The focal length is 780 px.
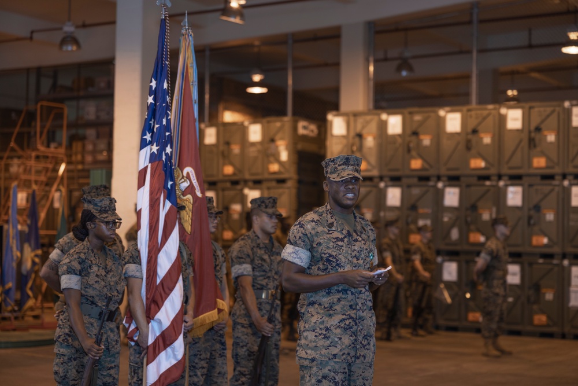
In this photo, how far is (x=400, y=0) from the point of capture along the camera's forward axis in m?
14.5

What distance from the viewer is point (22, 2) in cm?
1656

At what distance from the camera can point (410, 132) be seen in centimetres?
1410

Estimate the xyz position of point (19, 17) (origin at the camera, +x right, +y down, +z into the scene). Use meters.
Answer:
(-6.08, -3.96, 17.69)

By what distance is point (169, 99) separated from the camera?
609 centimetres

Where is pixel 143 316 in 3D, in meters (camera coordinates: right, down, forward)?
(-0.98, 0.83, 5.29)

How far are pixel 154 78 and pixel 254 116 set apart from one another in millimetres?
13120

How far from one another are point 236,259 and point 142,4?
728 centimetres

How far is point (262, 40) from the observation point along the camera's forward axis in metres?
16.7

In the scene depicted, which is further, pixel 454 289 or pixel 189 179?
pixel 454 289

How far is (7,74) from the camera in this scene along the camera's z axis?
20250mm

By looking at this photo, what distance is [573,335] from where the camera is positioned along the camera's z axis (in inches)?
504

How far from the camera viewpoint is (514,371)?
9.73 m

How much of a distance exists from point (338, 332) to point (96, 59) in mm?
14717

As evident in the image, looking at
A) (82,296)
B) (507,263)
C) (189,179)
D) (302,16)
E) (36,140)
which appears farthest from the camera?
(36,140)

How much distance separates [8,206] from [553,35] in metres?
12.0

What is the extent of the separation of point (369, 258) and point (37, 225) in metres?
10.1

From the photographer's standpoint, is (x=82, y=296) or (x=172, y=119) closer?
(x=82, y=296)

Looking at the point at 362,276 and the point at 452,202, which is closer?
the point at 362,276

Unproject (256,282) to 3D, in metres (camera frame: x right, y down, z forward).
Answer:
(-0.29, 0.79, 6.92)

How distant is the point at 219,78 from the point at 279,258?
1196cm

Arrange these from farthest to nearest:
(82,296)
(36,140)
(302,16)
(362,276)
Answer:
(36,140) > (302,16) > (82,296) > (362,276)

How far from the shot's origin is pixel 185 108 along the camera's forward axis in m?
6.72
